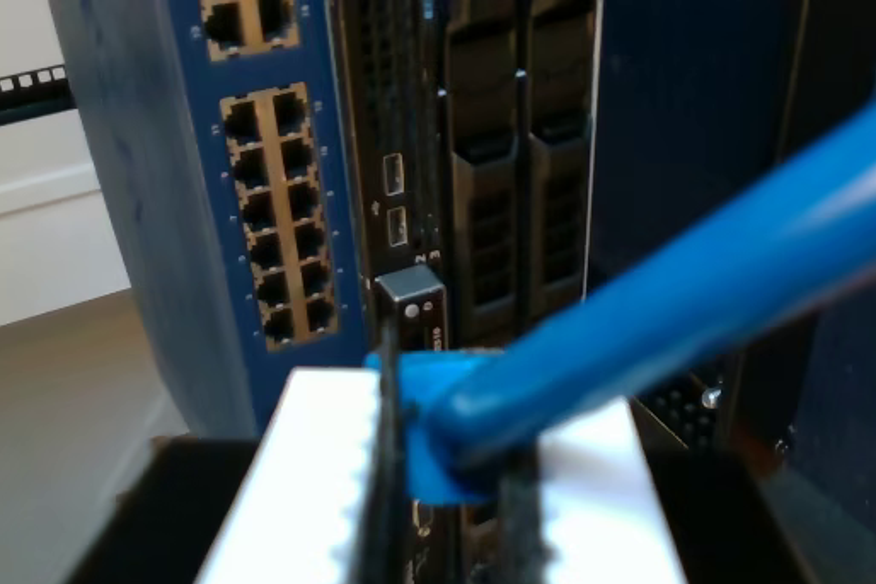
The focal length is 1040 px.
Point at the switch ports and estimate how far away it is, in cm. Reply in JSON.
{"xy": [275, 205], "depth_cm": 33.8}
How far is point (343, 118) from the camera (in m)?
0.326
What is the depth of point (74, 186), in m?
2.207
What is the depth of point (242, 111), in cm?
32.0
